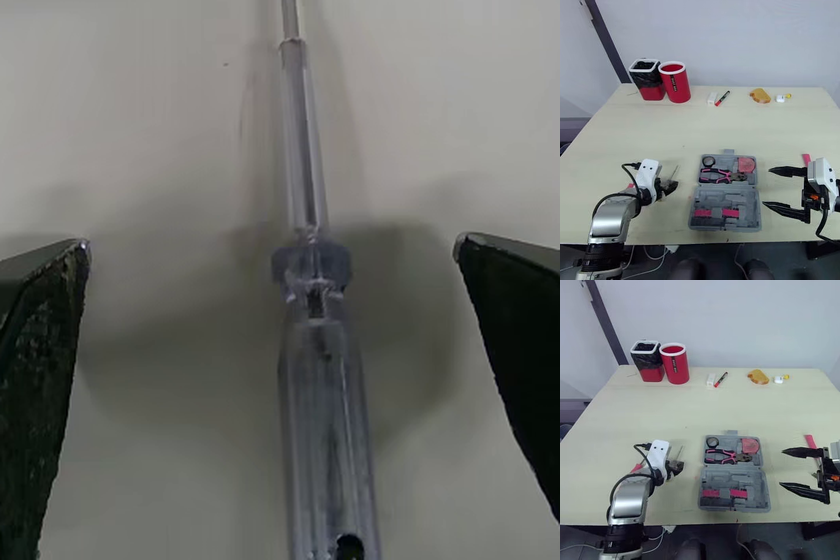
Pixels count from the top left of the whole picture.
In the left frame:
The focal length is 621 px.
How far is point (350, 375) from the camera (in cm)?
9.1
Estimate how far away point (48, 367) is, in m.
0.080
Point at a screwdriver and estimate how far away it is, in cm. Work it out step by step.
Location: (306, 291)
Edge pixels: (271, 260), (351, 255)
Span in the image = sqrt((351 - 271)^2 + (260 - 255)^2) = 80 px
Physical span ≈ 1.3 cm
Depth = focal length * physical span / span in the image = 621 * 1.3 / 80 = 10.1 cm
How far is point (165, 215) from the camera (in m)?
0.109
